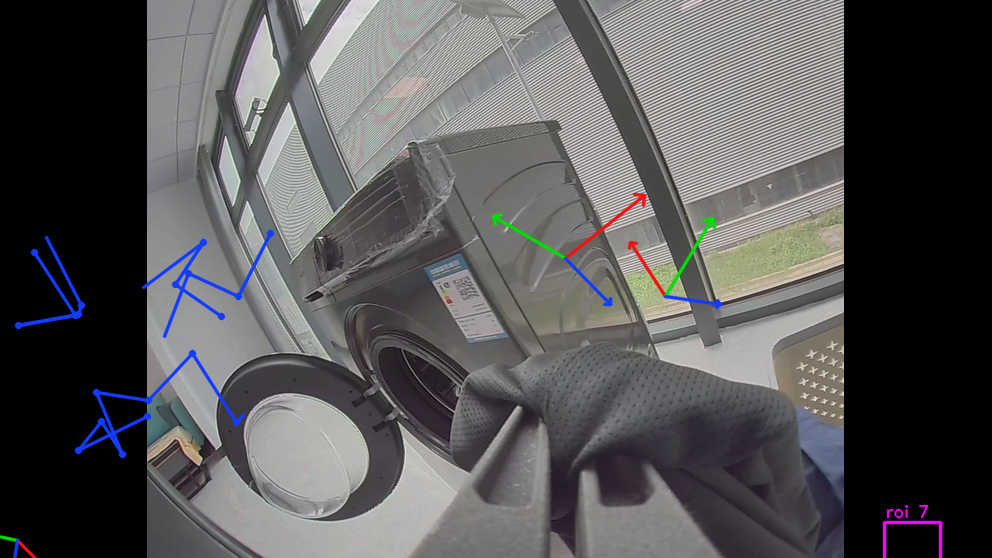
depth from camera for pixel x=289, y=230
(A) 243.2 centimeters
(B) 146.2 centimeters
A
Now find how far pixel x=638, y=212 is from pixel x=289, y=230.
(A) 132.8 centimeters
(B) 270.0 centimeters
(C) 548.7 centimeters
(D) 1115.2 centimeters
B
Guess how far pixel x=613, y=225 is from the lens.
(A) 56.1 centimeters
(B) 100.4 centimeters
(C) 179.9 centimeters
B
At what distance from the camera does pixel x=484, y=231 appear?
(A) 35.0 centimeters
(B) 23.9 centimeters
A
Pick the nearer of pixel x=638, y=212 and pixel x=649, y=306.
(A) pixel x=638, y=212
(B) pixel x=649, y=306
A
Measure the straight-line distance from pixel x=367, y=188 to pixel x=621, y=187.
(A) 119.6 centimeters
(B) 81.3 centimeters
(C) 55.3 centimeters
B
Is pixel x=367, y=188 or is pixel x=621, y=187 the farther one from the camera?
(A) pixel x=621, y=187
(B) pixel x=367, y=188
A
